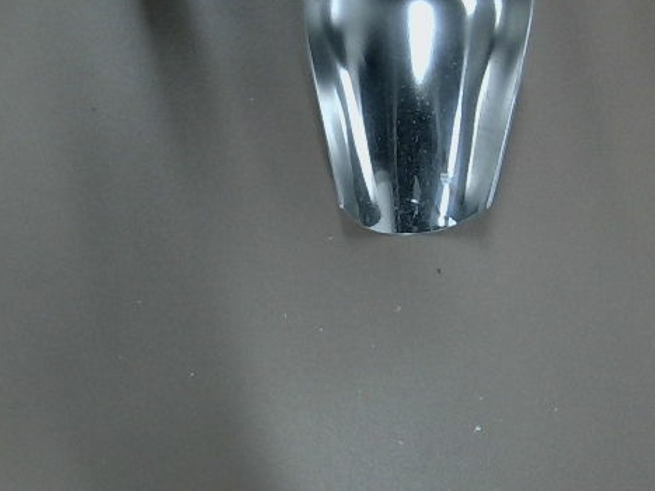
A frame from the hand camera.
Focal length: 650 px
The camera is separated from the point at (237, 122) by 0.315 meters.
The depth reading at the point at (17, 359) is 0.312 meters.
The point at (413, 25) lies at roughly 0.287 meters from the camera.
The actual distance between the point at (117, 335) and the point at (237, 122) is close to 0.120 meters.
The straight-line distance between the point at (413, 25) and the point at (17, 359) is 0.245 meters.
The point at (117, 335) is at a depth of 0.314 meters.
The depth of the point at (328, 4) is 0.295 meters.
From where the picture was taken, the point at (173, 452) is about 0.316 meters away.
